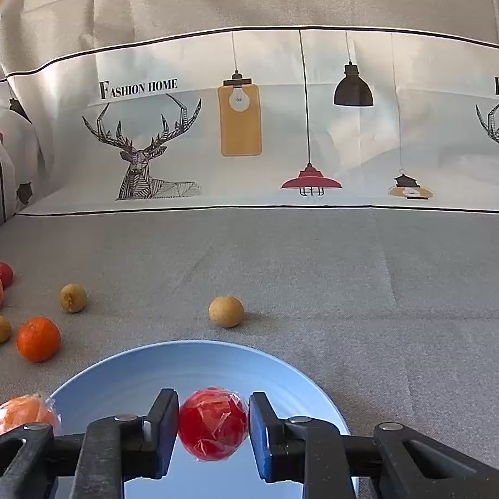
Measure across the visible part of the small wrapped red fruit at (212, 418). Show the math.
Real size: about 2.5 cm
Edge pixels: (212, 387), (212, 461)
Size in pixels = 461 - 387 = 74 px
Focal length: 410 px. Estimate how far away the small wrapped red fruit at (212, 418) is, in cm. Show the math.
Distance = focal length * real size / size in pixels = 410 * 2.5 / 74 = 13.9 cm
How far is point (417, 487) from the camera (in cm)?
6.1
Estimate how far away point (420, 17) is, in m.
0.44
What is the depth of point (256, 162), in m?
0.57
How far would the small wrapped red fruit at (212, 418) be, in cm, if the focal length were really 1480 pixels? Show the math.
Distance = focal length * real size / size in pixels = 1480 * 2.5 / 74 = 50.0 cm
